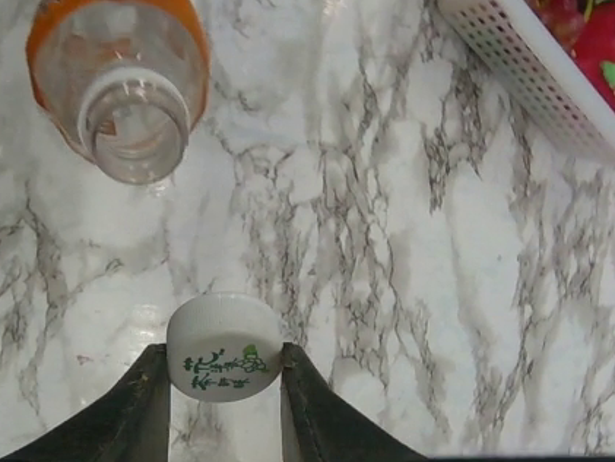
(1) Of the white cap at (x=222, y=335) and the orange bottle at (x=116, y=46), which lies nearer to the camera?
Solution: That would be the white cap.
